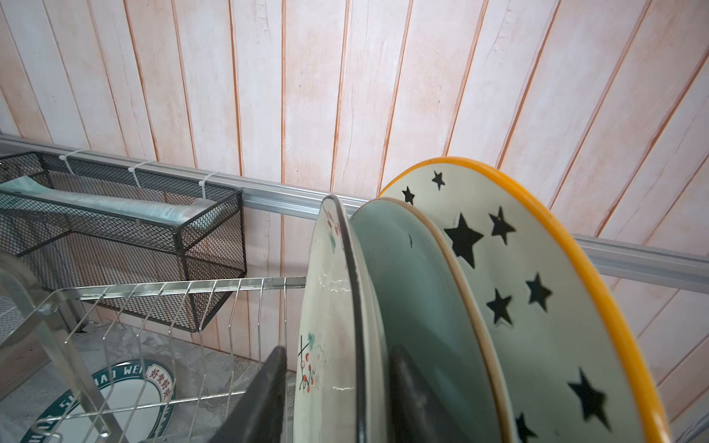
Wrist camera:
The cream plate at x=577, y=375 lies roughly 0.075 meters from the fingertips.
